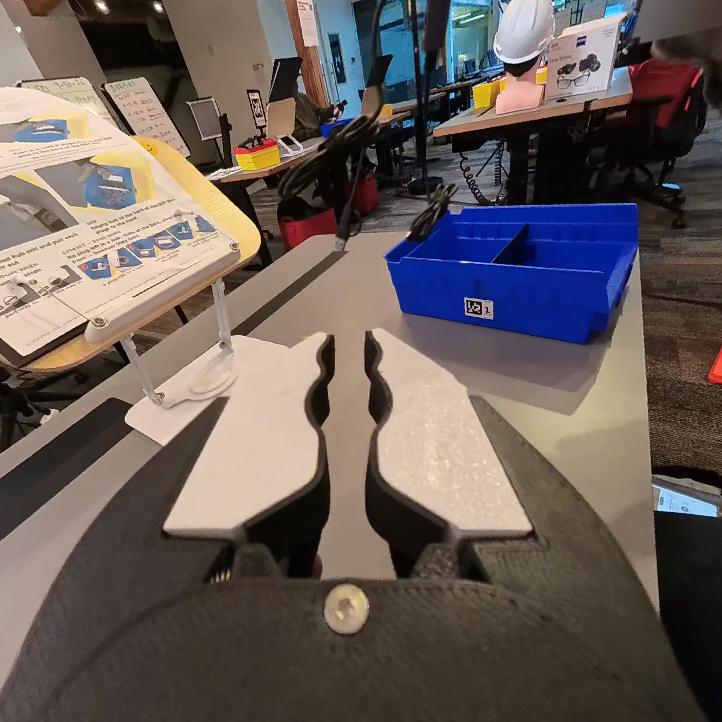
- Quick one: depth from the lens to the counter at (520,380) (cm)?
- Around 42.1 cm.
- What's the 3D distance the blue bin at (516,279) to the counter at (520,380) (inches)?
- Around 4.8 in.
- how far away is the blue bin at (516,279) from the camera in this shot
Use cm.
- Around 43.6 cm.
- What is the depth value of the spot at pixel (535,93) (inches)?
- Around 60.6 in.
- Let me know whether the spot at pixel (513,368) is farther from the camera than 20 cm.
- Yep.
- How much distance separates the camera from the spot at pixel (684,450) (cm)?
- Around 104.3 cm.
